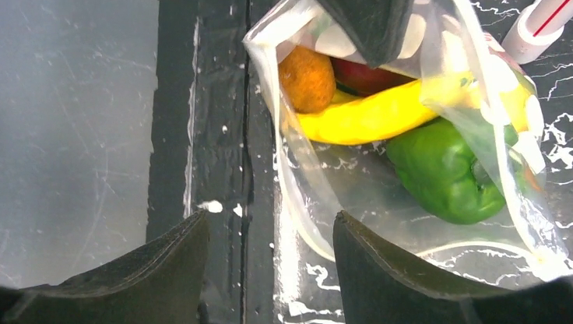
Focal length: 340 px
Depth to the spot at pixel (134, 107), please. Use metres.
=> 0.422
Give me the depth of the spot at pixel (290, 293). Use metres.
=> 0.343
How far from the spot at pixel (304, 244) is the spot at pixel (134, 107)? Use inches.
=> 10.7
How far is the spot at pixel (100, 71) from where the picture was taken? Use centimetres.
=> 44.4
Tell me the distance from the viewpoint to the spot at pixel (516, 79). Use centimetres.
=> 23.5
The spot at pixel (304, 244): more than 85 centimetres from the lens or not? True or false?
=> False.
